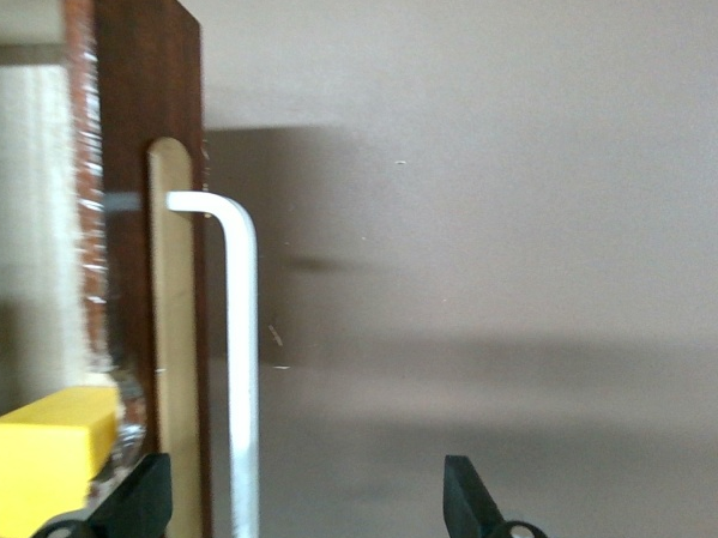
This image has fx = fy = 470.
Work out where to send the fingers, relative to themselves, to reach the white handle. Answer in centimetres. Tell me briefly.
Looks like 2.8 centimeters left, 8.8 centimeters up and 1.3 centimeters forward.
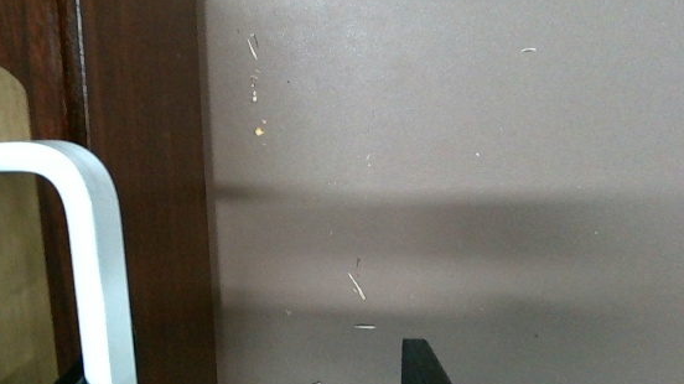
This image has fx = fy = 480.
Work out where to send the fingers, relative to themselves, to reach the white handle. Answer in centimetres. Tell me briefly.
Looks like 4.4 centimeters left, 6.7 centimeters up and 4.3 centimeters back.
